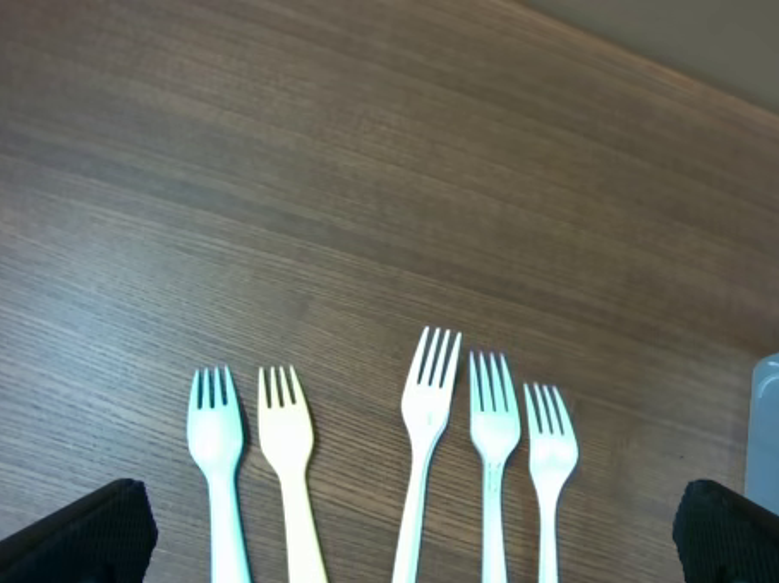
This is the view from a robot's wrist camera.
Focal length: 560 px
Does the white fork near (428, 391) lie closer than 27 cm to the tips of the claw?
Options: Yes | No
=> Yes
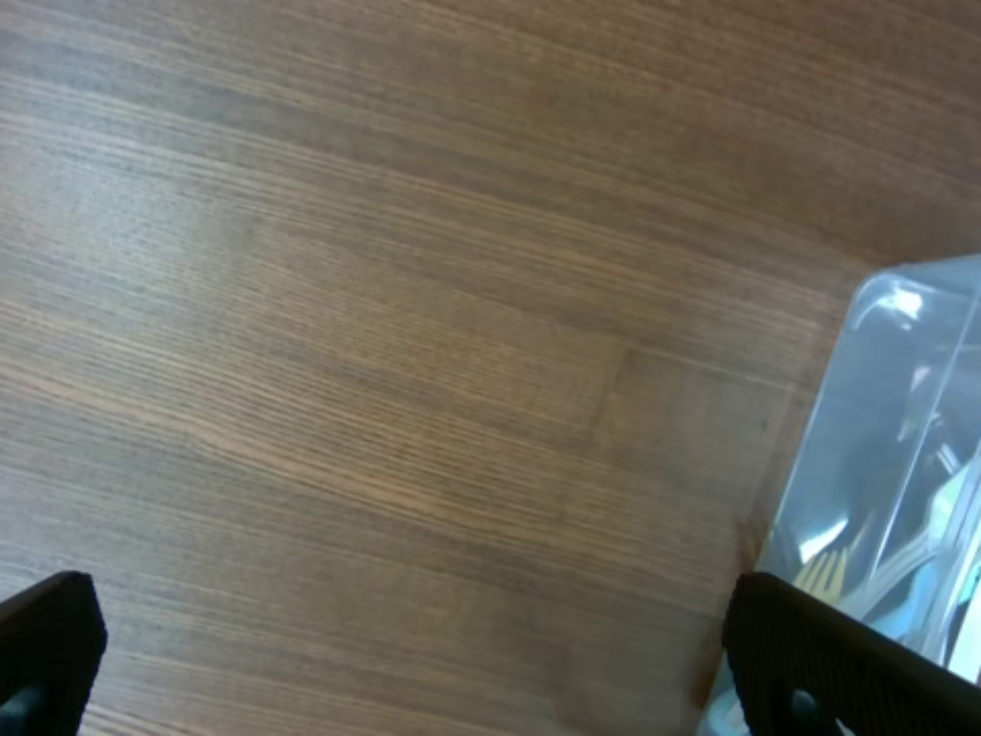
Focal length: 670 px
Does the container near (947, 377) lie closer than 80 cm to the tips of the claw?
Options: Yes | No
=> Yes
